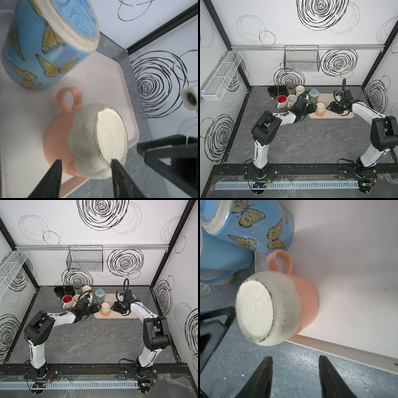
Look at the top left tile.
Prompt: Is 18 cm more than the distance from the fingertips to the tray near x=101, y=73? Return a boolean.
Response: False

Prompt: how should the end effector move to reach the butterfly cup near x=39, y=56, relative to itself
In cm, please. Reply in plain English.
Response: 4.7 cm left, 7.5 cm up and 5.9 cm forward in the gripper frame.

